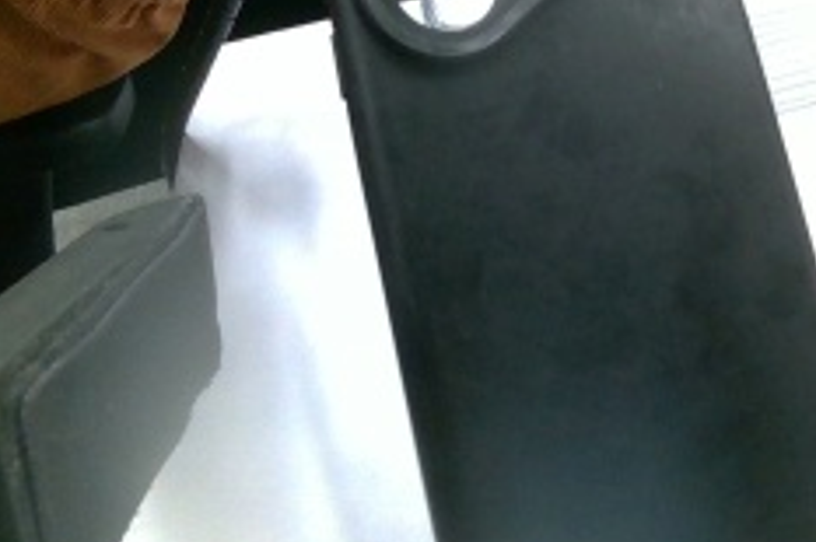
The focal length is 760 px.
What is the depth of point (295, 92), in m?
0.41
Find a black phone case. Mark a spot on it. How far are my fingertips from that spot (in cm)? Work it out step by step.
Where the fingertips would meet: pixel (560, 218), depth ≈ 11.2 cm
Black phone case: pixel (646, 463), depth ≈ 12.2 cm
Forward = object depth − fingertip depth = 12.2 − 11.2 = 1.0 cm
Right of the fingertips ≈ 1.5 cm
Down from the fingertips ≈ 4.0 cm
Distance = √(forward² + right² + down²) = √(1.0² + 1.5² + 4.0²) = 4.4 cm
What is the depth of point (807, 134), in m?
0.31
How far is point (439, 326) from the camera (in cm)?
11.7
